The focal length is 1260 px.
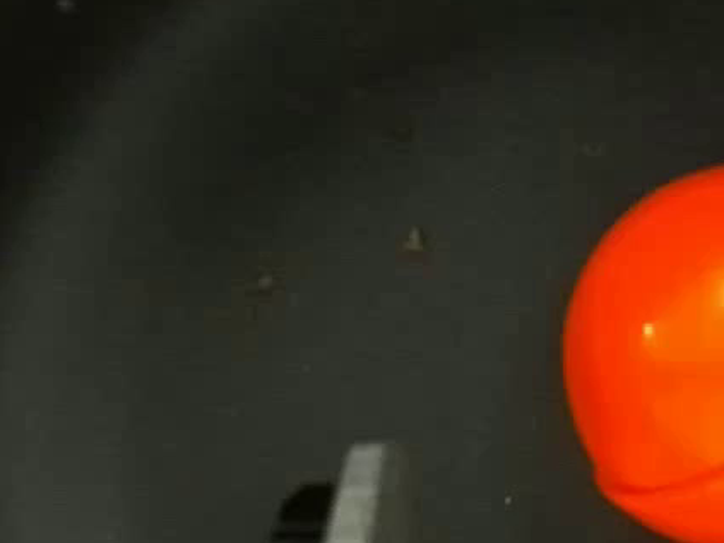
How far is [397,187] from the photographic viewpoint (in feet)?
0.724

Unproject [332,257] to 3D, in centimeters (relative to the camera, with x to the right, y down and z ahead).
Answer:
(-0.5, -0.2, 22.4)

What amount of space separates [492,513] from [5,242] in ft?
0.311

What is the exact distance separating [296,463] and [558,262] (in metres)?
0.060

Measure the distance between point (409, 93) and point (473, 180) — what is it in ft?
0.061

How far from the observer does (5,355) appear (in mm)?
216

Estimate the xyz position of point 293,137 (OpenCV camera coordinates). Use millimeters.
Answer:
(-11, -23, 218)

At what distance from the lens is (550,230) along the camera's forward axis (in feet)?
0.718

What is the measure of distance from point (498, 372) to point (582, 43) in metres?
0.059

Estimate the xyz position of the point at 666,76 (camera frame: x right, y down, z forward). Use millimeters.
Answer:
(52, -33, 210)

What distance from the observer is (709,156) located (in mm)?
212

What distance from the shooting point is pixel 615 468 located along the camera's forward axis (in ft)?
0.598

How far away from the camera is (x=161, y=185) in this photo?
0.219 meters

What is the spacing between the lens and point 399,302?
0.224m

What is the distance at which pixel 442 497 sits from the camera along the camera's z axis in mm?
226

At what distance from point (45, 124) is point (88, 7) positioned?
0.069 ft

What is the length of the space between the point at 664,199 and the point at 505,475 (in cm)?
6.6

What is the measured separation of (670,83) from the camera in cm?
21.0
